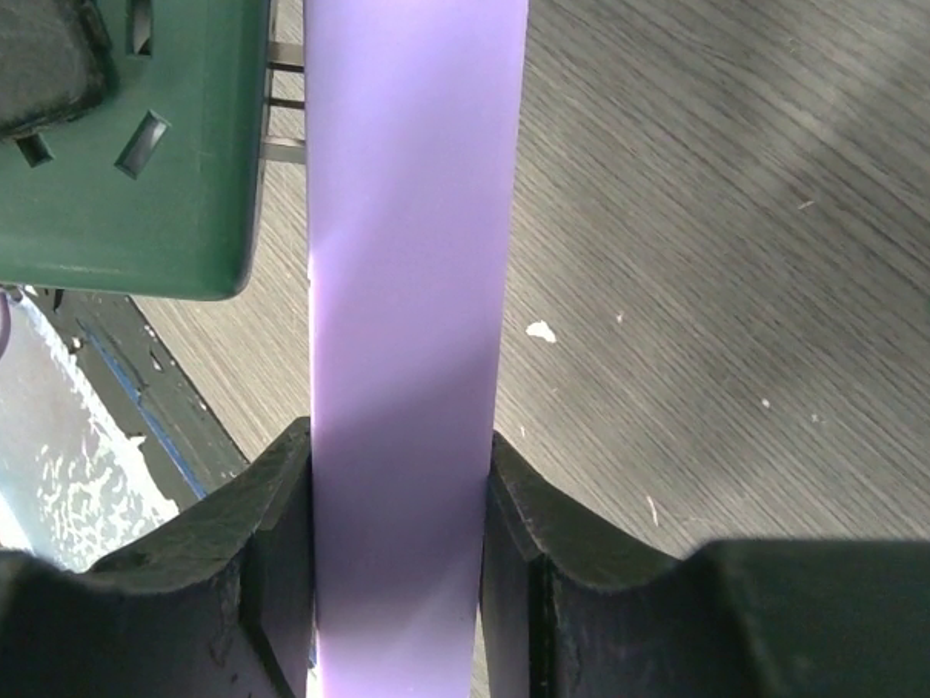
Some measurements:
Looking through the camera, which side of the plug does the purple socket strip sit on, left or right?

right

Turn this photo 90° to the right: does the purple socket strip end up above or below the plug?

below

